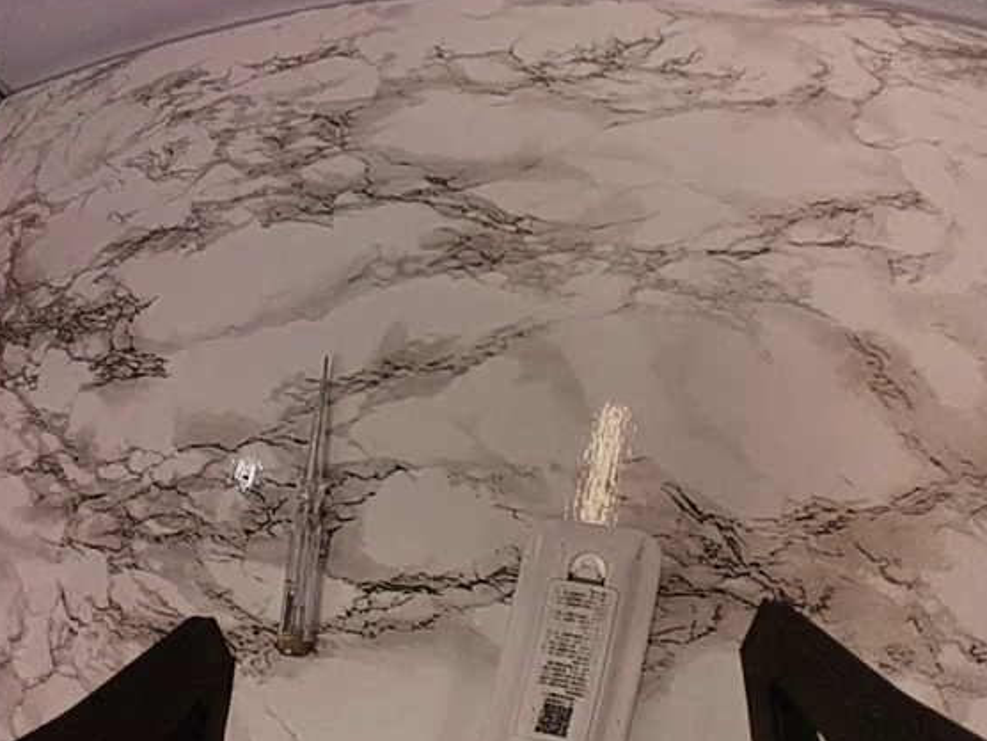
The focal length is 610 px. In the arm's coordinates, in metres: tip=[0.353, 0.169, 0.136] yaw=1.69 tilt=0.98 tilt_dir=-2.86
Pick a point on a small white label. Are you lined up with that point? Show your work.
Small white label: pixel (579, 615)
Where the gripper would land, going straight down: (554, 650)
Offset right in the image ≈ 0.008 m
Offset up in the image ≈ 0.011 m
Image right, in the arm's axes = (cos(yaw), sin(yaw)) = (cos(1.69), sin(1.69)) = (-0.119, 0.993)
Image up, in the arm's axes = (-sin(yaw), cos(yaw)) = (-0.993, -0.119)
Move = offset right × image right + offset up × image up = 0.008 × (-0.119, 0.993) + 0.011 × (-0.993, -0.119) = (-0.012, 0.007) m
Goal = tip + move = (0.353, 0.169) + (-0.012, 0.007) = (0.341, 0.176) m
Length of the move = √((-0.012)² + 0.007²) = 0.014 m
Lined up (within 0.02 m)? 0.014 < 0.02, so yes
